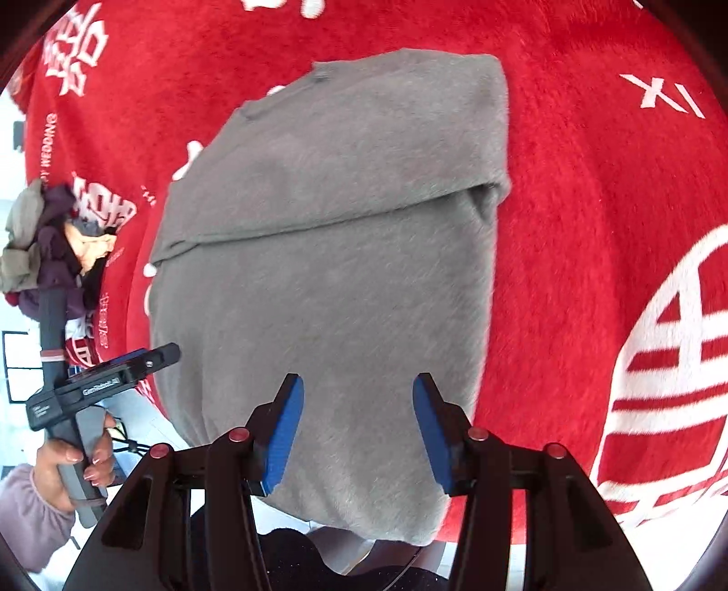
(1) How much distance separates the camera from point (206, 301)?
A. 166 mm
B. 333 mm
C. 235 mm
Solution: C. 235 mm
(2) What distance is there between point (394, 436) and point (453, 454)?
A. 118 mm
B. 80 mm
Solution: B. 80 mm
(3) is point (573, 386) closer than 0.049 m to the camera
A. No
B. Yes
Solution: A. No
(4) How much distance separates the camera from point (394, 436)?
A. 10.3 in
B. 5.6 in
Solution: B. 5.6 in
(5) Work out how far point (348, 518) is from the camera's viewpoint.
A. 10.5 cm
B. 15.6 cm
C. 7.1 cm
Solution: B. 15.6 cm
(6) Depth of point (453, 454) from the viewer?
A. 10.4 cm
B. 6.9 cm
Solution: B. 6.9 cm
